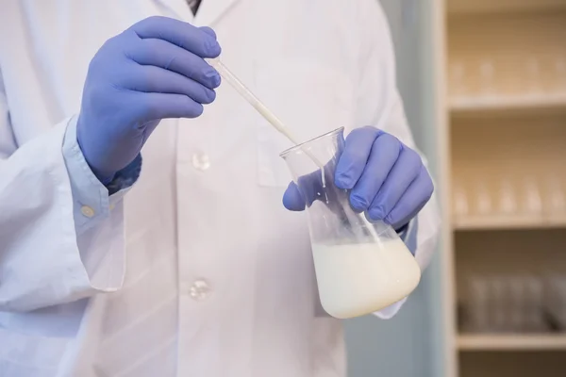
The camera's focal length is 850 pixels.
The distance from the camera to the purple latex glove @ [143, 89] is 62.1 cm.
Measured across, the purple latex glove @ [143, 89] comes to 8.6 cm.
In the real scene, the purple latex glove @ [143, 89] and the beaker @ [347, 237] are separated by 19.1 cm, point to point.
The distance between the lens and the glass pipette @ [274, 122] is 64.6 cm.
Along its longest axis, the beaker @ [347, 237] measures 14.1 cm.
